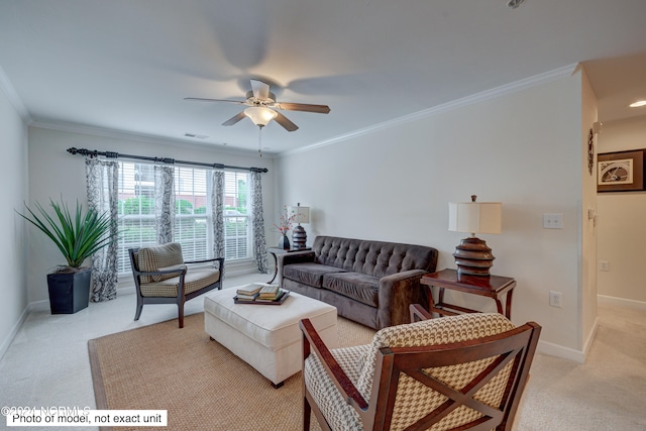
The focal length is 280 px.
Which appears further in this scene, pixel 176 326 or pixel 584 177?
pixel 176 326

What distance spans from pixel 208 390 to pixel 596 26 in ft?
11.6

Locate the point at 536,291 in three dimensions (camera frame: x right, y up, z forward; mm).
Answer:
(1939, -688, 2545)

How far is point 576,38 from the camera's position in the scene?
6.28 feet

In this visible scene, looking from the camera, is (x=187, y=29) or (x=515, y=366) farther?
(x=187, y=29)

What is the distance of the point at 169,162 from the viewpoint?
4551 millimetres

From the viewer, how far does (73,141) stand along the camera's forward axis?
3.87 meters

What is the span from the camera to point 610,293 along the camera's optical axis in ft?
12.1

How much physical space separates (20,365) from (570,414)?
4049 mm

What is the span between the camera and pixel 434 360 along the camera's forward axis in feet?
2.73

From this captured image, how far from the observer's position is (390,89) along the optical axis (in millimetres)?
2729

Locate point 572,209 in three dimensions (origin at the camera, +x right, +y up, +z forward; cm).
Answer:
(210, 5, 236)

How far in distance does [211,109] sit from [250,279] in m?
3.02

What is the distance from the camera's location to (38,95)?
282cm

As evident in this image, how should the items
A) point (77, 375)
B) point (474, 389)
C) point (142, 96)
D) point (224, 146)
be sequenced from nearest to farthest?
point (474, 389), point (77, 375), point (142, 96), point (224, 146)

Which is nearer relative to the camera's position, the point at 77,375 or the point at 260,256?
the point at 77,375

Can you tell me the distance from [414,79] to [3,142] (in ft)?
12.6

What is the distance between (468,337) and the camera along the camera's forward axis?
0.96m

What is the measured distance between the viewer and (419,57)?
216 cm

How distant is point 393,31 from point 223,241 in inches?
171

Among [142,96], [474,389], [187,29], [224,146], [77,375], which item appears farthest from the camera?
[224,146]

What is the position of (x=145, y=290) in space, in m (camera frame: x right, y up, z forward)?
(-2.01, -0.85, 3.17)

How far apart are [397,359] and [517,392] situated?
27.7 inches
